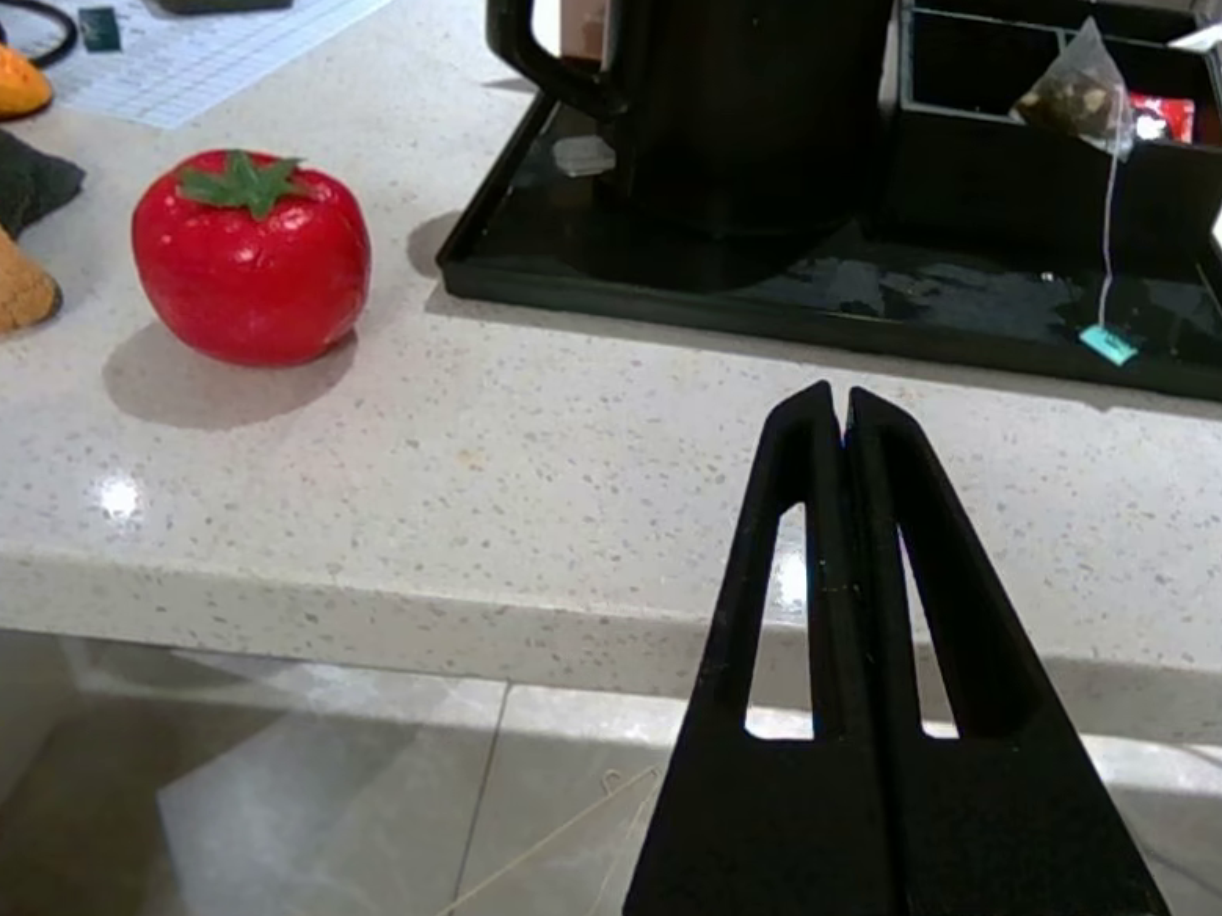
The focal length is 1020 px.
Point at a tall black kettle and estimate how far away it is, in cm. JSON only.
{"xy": [727, 96], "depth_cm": 44.1}
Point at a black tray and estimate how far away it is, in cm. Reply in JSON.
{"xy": [858, 292], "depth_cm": 45.4}
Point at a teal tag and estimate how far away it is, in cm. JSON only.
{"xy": [1097, 334], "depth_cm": 43.9}
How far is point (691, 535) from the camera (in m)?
0.337
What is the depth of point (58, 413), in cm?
34.2
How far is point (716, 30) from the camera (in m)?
0.423
